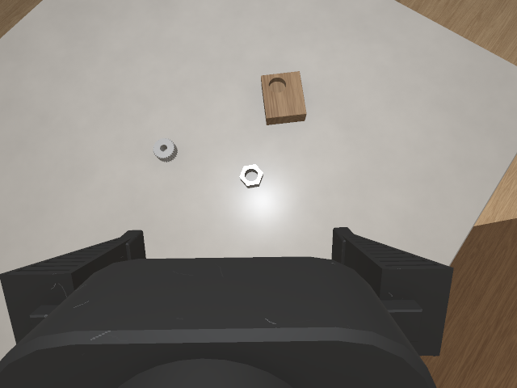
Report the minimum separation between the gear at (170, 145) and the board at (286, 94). 12.3 cm.
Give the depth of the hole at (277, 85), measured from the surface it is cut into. 0.9 cm.
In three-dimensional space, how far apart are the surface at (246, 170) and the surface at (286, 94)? 11.3 cm.
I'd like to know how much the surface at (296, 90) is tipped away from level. 0°.
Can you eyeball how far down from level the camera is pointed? 76°.
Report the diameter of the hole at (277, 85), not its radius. 2.3 cm.
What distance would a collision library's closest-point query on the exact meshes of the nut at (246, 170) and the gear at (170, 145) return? 9.2 cm.
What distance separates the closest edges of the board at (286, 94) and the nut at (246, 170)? 6.2 cm.
